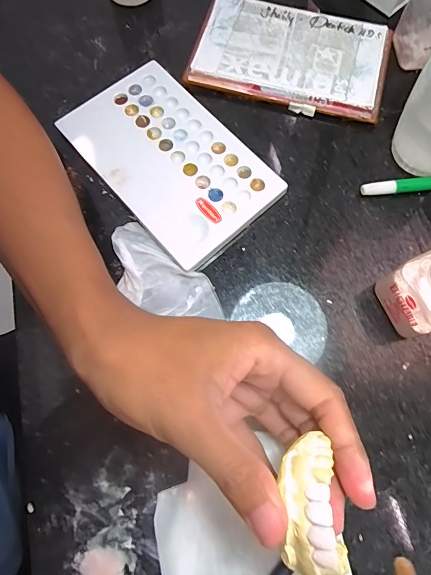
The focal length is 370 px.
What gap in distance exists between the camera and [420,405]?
0.23 m

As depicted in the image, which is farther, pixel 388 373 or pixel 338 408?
pixel 388 373

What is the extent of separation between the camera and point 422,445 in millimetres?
220

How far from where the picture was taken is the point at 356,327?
0.783ft

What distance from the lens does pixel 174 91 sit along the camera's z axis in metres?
0.27

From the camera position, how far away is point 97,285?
0.19 metres

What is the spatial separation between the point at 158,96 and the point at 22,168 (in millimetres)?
122

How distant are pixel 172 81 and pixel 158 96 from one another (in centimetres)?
1.6

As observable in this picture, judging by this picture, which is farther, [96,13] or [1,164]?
[96,13]

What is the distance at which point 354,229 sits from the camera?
0.835ft

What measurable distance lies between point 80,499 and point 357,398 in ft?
0.56

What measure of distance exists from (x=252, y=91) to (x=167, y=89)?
66 mm

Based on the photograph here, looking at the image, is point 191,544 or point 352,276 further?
point 352,276

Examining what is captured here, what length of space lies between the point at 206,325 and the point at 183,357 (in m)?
0.02

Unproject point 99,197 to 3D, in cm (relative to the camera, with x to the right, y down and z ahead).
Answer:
(-8.4, -6.7, 26.8)

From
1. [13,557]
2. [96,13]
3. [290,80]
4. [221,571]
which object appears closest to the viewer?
[221,571]

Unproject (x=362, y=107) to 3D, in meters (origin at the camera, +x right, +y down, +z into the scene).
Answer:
(0.110, -0.135, 0.263)

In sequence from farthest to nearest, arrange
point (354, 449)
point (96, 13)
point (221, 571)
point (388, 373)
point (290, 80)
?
point (96, 13)
point (290, 80)
point (388, 373)
point (221, 571)
point (354, 449)

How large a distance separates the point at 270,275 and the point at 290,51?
0.18 metres

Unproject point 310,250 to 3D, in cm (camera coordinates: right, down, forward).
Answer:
(6.6, -2.7, 25.2)

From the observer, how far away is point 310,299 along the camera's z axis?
0.24m

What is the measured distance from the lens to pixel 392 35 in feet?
0.93

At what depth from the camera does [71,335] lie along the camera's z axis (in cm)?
18.1
